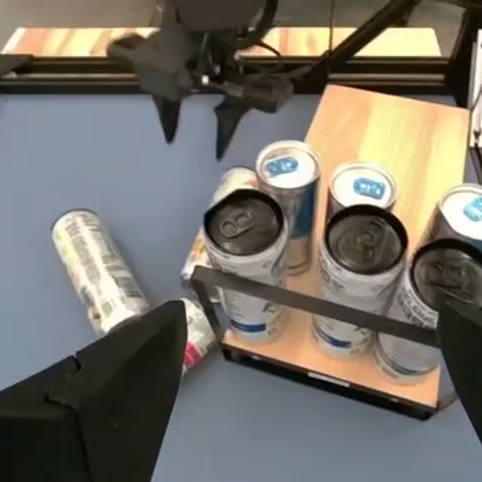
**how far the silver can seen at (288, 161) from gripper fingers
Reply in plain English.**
Straight-line range from the fingertips to the silver can seen at (288, 161): 25.7 centimetres.

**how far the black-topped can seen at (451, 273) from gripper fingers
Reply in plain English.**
Straight-line range from the fingertips to the black-topped can seen at (451, 273): 19.2 centimetres.

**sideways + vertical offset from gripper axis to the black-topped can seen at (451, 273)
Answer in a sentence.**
Aligning the claw with the black-topped can seen at (451, 273) in the gripper frame takes 10.1 centimetres right and 5.5 centimetres down.

